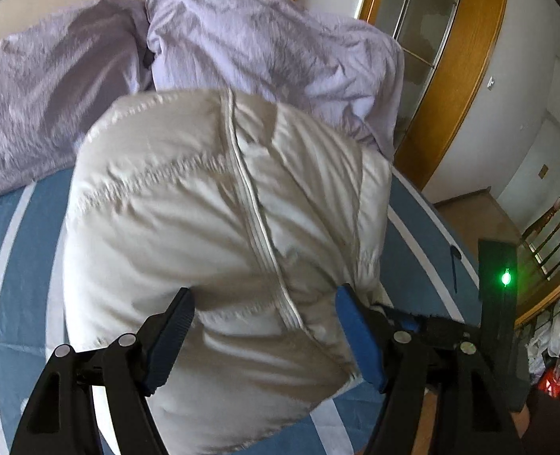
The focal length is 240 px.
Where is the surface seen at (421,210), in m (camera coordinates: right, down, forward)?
(0.301, -0.036, 0.456)

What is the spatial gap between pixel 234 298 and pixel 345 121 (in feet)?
1.68

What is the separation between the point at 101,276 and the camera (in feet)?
0.31

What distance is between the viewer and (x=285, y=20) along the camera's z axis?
333mm

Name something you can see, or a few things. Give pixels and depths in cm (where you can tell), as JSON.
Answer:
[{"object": "puffer jacket", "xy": [228, 226], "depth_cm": 11.4}, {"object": "bedspread", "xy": [2, 285]}]

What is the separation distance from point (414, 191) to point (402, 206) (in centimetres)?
9.8

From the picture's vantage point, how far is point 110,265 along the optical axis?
3.82 inches

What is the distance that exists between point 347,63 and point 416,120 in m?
1.16

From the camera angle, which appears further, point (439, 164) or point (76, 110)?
point (439, 164)

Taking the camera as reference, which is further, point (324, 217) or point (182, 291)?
point (324, 217)

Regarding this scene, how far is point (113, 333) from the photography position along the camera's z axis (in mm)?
90

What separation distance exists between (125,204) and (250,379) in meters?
0.10

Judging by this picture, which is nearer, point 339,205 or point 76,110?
point 339,205

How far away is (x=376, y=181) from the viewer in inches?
5.47

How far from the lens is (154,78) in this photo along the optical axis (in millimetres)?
327

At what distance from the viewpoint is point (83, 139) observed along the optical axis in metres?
0.31

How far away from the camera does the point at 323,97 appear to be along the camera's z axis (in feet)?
1.51

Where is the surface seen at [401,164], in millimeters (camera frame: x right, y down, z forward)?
(851, -434, 1518)
